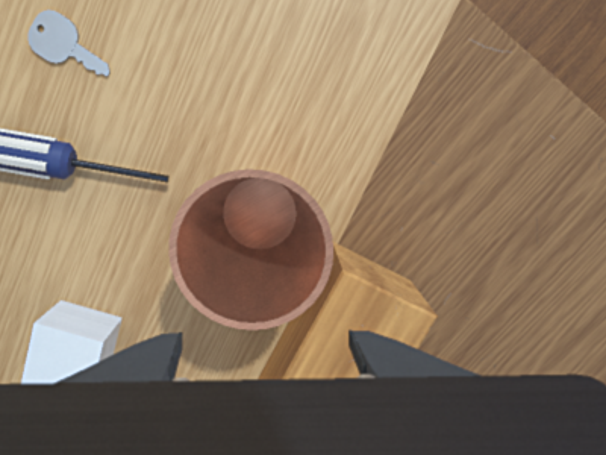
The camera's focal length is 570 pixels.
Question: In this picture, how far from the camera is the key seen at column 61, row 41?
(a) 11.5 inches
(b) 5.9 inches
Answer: a

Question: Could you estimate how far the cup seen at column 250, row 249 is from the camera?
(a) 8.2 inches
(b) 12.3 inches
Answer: b

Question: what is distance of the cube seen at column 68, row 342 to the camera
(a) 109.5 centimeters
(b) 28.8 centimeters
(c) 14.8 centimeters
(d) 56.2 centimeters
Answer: b

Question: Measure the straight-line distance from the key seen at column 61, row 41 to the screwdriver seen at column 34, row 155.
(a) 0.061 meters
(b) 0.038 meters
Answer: a

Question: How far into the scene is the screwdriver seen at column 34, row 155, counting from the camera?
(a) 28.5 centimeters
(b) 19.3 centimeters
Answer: a

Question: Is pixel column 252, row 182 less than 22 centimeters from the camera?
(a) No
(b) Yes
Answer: a

